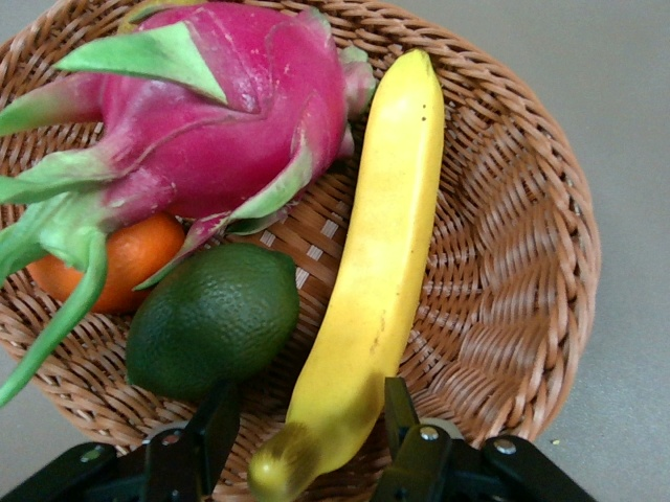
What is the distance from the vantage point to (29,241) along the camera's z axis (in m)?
0.138

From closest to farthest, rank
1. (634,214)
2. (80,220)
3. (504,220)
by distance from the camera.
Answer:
(80,220) → (504,220) → (634,214)

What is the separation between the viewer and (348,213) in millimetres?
236

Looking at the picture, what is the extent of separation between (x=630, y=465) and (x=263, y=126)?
0.228m

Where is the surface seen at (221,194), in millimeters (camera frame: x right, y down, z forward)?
(-51, -26, 176)

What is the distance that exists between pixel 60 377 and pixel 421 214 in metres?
0.177

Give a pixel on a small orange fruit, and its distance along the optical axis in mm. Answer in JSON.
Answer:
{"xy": [137, 259], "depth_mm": 182}

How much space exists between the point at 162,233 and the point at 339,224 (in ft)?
0.313

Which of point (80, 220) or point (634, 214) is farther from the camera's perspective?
point (634, 214)

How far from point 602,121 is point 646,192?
49mm

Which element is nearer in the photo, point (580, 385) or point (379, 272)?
point (379, 272)

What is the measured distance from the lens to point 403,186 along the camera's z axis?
0.182 m

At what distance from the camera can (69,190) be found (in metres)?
0.138

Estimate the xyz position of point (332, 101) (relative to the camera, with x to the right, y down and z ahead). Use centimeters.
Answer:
(-0.2, -6.8, 18.3)

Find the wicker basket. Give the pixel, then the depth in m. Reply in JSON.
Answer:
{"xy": [523, 282], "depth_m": 0.172}

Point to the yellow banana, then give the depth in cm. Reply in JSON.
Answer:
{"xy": [387, 241], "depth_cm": 18.1}

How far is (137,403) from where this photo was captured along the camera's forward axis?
18.1 cm

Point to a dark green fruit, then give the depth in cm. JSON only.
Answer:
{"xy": [215, 319], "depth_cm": 16.5}

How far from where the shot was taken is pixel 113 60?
123mm

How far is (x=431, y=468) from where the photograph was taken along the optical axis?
0.317ft

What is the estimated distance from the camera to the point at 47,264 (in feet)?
0.581

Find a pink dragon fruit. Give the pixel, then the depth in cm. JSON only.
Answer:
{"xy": [220, 115], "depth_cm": 15.7}
